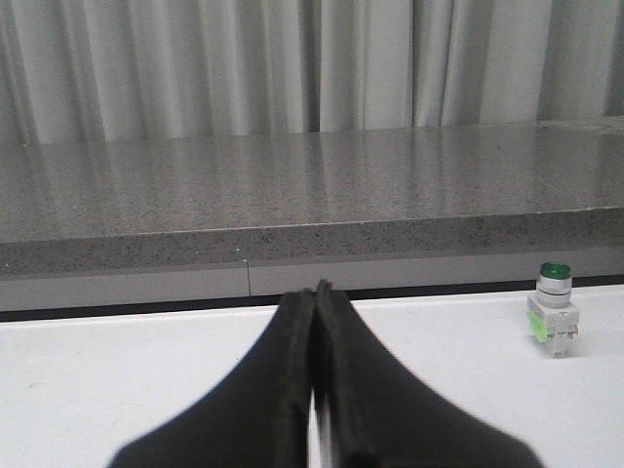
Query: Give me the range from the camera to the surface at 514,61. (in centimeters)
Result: 112.2 cm.
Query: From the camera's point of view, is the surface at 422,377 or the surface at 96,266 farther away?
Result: The surface at 96,266.
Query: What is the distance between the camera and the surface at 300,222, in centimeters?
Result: 52.1 cm.
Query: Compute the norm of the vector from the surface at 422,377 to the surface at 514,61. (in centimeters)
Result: 93.9 cm.
